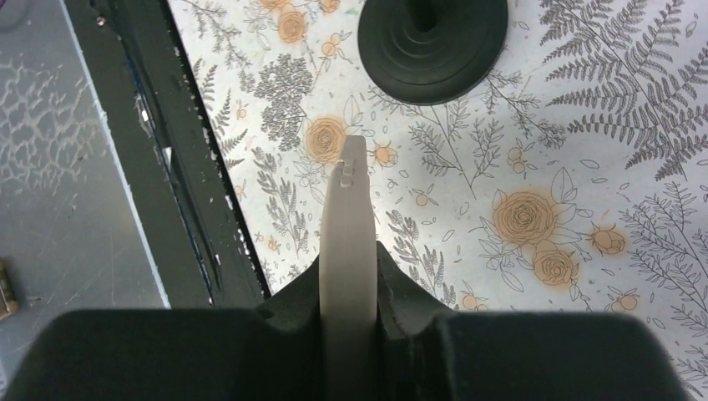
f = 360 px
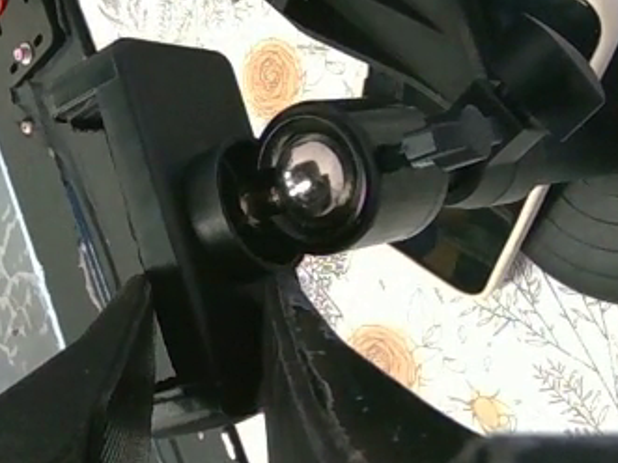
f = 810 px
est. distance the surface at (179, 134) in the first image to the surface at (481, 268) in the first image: 0.317 m
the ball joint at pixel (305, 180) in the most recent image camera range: 0.127 m
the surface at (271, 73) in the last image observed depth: 0.397 m
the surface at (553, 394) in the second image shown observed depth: 0.333 m
